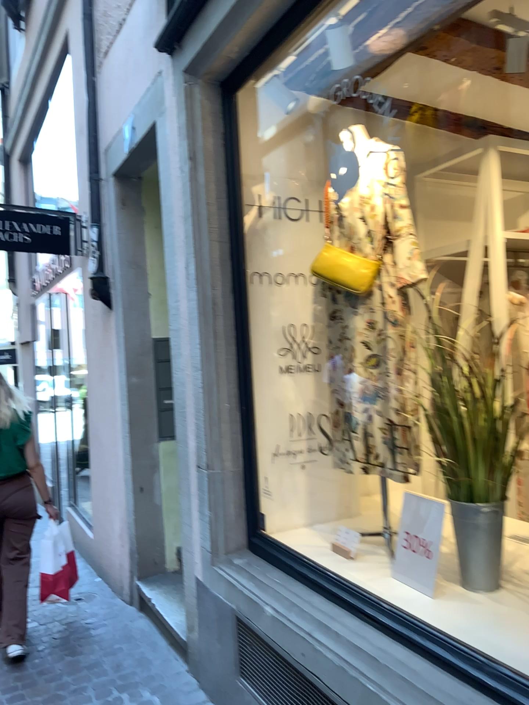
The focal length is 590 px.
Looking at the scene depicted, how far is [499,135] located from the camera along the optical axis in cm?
344

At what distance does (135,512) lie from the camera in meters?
3.83

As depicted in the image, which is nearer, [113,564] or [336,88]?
[336,88]

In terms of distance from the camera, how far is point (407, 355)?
2.22 m

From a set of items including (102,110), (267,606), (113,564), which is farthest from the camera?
(113,564)

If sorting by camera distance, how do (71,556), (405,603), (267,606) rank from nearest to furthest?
(405,603)
(267,606)
(71,556)

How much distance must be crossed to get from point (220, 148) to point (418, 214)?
143 centimetres

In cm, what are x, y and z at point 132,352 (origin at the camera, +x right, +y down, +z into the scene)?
(-85, 1, 376)

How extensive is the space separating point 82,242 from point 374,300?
3.00 m

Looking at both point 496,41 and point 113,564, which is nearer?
point 496,41

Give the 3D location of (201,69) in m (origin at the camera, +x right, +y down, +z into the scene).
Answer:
(-0.26, -1.15, 2.40)

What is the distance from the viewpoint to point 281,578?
7.10 ft

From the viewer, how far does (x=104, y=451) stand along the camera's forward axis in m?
4.11

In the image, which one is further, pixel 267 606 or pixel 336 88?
pixel 336 88

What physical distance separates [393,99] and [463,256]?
39.0 inches

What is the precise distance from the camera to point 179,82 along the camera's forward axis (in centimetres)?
259

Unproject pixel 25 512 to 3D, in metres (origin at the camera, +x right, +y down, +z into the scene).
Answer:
(-1.38, 0.93, 3.37)

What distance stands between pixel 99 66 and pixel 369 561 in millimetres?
3500

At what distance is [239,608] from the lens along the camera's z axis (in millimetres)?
2238

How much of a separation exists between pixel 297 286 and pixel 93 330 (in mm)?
2160

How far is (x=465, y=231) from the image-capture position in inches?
140

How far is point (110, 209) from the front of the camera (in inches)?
147

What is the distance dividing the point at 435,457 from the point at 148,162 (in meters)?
2.36
